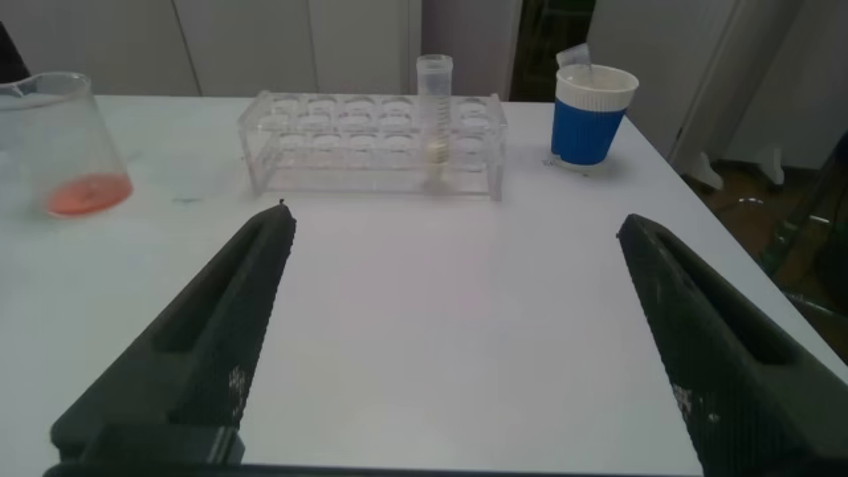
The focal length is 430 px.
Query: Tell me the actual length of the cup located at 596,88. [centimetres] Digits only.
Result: 10.3
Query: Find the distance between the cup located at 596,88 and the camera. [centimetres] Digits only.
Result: 43.4
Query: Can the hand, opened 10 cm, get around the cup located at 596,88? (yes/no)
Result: Yes.
